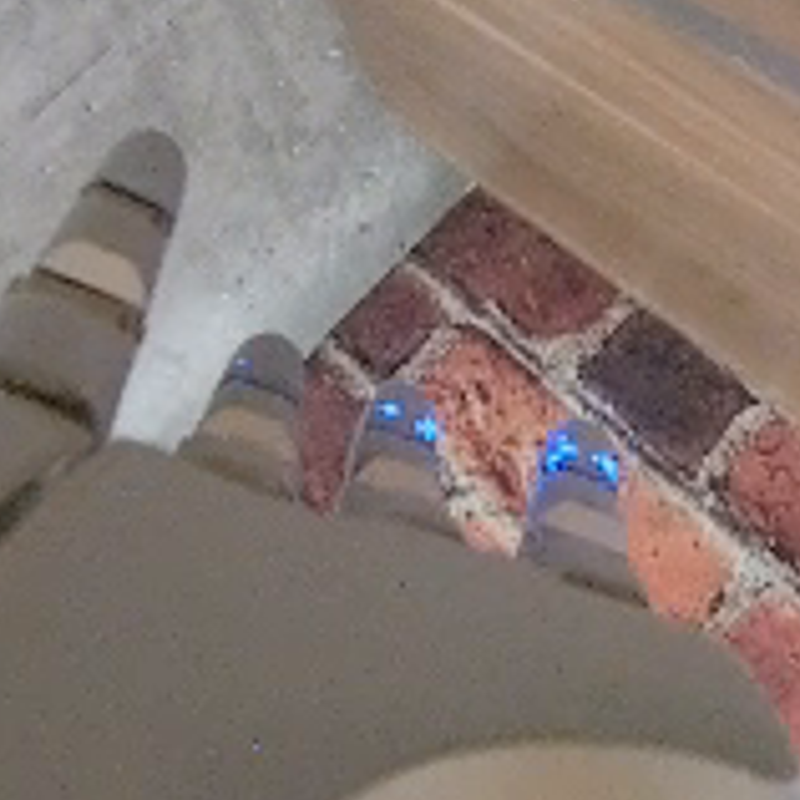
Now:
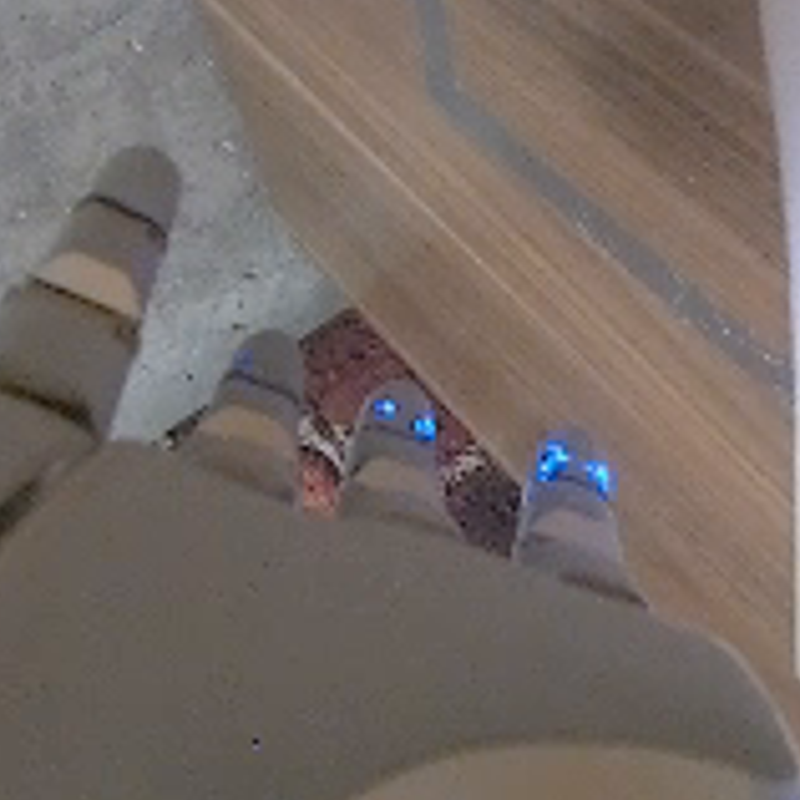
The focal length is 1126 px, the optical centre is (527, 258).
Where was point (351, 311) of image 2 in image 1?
[477, 191]
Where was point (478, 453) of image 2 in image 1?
[623, 303]
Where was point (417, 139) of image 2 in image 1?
[549, 7]
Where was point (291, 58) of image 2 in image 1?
out of view
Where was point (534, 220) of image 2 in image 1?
[685, 63]
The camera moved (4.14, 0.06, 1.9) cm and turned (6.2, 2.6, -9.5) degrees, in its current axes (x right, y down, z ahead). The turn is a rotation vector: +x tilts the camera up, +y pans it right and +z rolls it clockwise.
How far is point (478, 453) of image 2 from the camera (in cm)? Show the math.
In image 1: (623, 303)
Lens distortion: small, but non-square pixels can throw off triangulation
Depth ≈ 59.8 cm
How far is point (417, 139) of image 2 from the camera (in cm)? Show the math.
In image 1: (549, 7)
Lens distortion: small, but non-square pixels can throw off triangulation
Depth ≈ 43.4 cm
